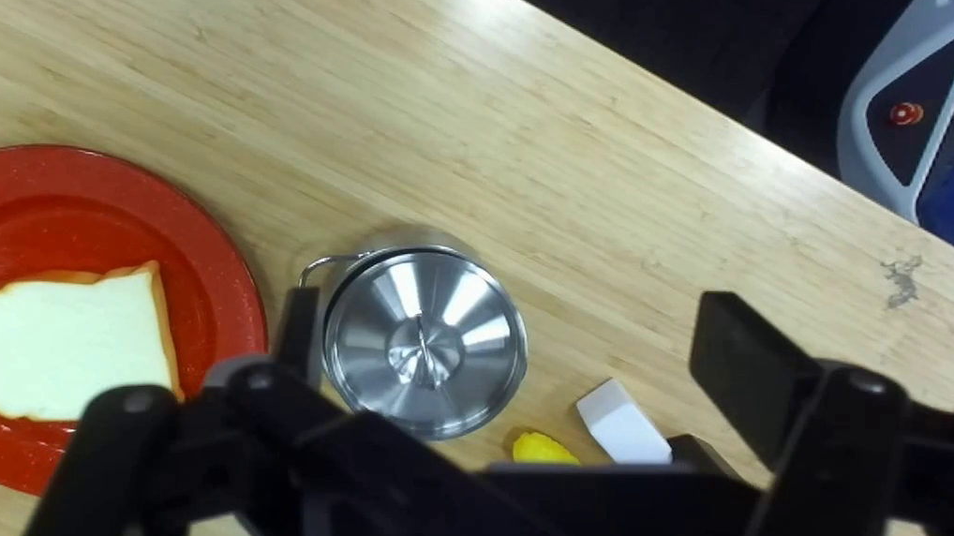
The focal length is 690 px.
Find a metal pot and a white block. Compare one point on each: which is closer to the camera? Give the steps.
Metal pot: at (420, 326), depth: about 40.9 cm
White block: at (624, 431), depth: about 47.6 cm
Depths: 40.9 < 47.6
Answer: metal pot
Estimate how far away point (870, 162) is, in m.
1.035
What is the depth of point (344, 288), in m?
0.403
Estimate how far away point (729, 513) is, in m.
0.087
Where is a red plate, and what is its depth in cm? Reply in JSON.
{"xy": [33, 209], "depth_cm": 43.6}
